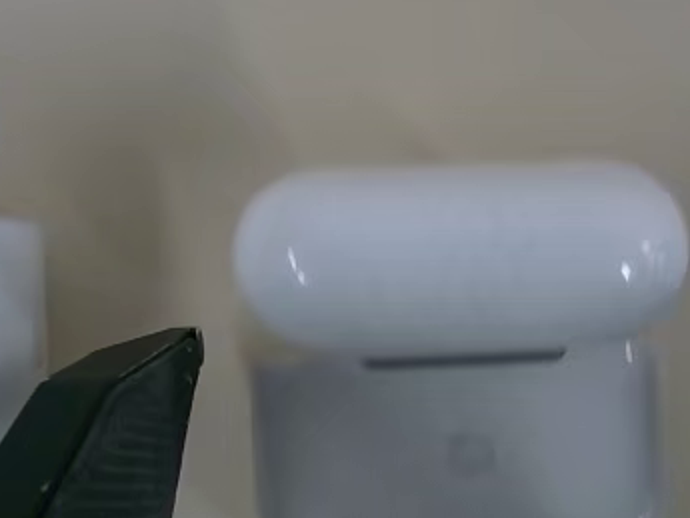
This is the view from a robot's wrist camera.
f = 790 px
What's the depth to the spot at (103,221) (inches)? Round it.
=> It's about 4 in away.
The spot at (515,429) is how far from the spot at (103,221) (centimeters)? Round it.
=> About 6 cm, straight-line.
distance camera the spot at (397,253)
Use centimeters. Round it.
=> Estimated at 8 cm.
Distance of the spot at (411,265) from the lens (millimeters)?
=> Estimated at 77 mm.
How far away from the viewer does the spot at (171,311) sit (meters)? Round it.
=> 0.11 m from the camera.
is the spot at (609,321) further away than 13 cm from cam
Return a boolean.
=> False
